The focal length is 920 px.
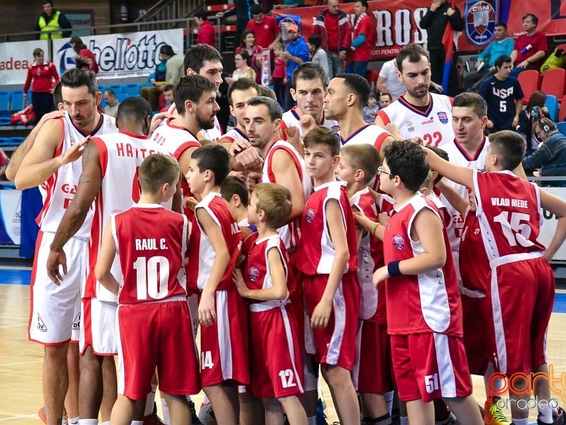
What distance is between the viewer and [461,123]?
248 inches

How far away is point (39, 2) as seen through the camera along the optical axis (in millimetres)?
28059

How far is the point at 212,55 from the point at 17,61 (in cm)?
1799

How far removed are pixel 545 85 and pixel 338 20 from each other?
14.1 feet

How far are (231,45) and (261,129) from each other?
1565 centimetres

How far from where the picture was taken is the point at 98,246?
571cm

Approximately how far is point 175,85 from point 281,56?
1153cm

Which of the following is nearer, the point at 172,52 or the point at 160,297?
the point at 160,297

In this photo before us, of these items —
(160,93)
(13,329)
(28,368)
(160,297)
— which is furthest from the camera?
(160,93)

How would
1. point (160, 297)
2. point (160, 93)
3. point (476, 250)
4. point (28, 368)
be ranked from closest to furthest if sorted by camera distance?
point (160, 297) → point (476, 250) → point (28, 368) → point (160, 93)

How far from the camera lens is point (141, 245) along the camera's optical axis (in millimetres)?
5278

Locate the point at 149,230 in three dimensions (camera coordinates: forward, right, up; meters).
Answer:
(5.28, -0.77, -0.10)

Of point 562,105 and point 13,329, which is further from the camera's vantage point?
point 562,105

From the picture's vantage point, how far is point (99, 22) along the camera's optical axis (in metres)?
28.0

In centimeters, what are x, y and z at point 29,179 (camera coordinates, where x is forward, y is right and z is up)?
(566, -156, 20)

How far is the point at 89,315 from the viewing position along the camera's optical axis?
18.5 ft

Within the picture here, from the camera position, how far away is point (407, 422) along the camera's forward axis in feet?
19.6

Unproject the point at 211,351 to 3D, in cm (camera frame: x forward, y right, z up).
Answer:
(545, -42, -82)

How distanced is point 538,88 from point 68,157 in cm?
1266

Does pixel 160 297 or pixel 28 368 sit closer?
pixel 160 297

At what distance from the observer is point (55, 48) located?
22.8 meters

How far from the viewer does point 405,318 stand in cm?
531

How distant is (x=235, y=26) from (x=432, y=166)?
15.7 meters
